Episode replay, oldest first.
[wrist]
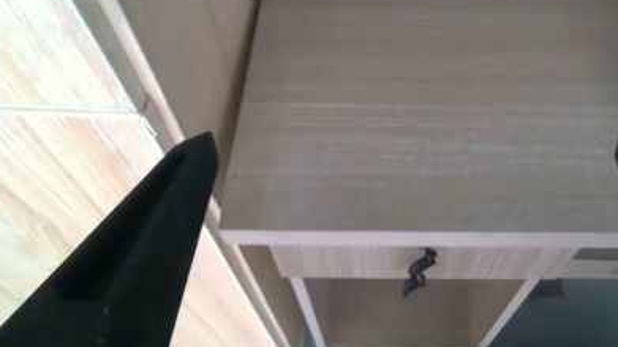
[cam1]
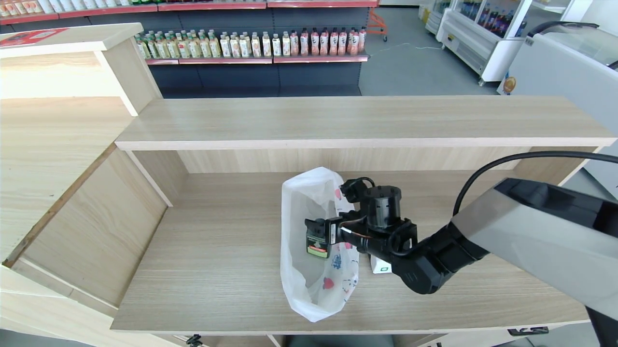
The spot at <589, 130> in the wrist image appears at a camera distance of 437 millimeters.
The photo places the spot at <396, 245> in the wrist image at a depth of 408 millimeters.
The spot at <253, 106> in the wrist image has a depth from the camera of 480 millimeters.
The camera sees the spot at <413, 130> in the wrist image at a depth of 452 millimeters.
